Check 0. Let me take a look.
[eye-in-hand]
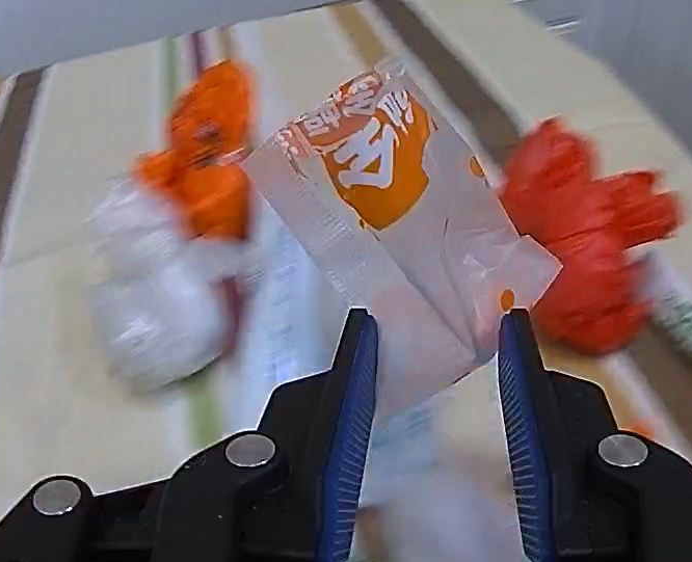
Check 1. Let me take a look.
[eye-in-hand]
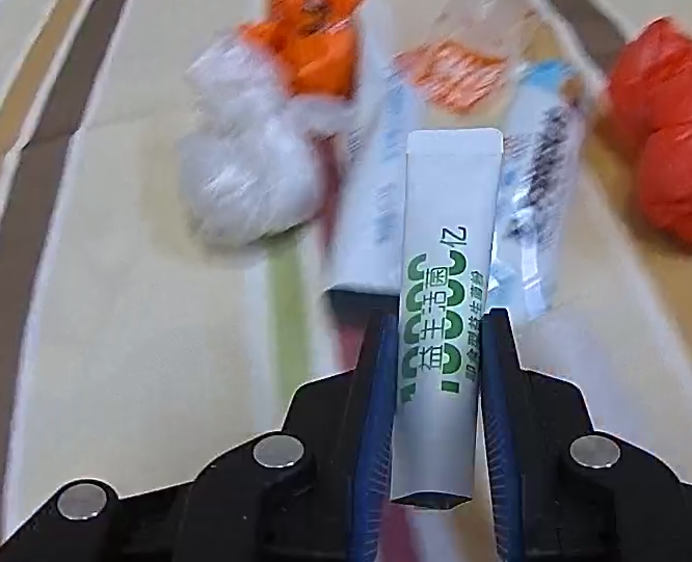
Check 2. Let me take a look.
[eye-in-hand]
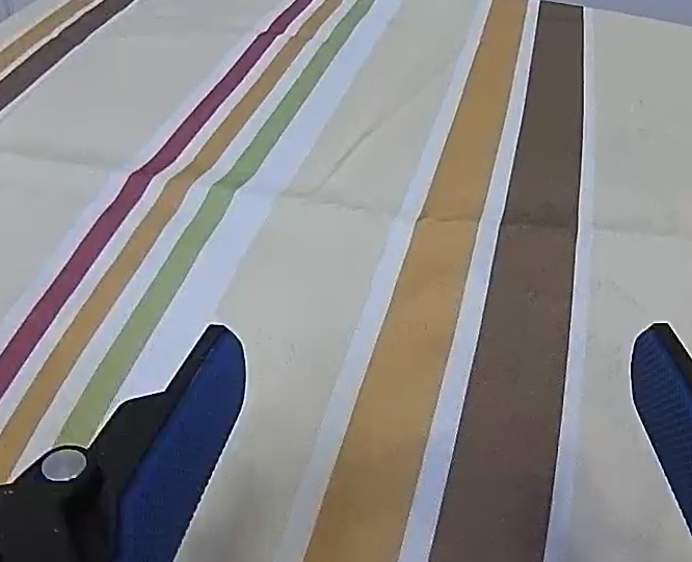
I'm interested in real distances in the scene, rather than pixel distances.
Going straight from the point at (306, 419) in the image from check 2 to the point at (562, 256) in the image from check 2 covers 4.4 inches.
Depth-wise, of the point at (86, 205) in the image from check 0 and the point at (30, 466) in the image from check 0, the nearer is the point at (30, 466) in the image from check 0.
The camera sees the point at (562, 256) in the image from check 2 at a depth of 9.1 inches.
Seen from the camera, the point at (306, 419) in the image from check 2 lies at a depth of 7.7 inches.
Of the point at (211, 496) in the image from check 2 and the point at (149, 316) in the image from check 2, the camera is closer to the point at (211, 496) in the image from check 2.
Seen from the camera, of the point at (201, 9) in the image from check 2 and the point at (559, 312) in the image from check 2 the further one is the point at (201, 9) in the image from check 2.
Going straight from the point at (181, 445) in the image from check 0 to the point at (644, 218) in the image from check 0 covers 7.4 inches.
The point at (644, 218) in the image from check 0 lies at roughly 8.5 inches from the camera.
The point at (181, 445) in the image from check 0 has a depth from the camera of 8.8 inches.
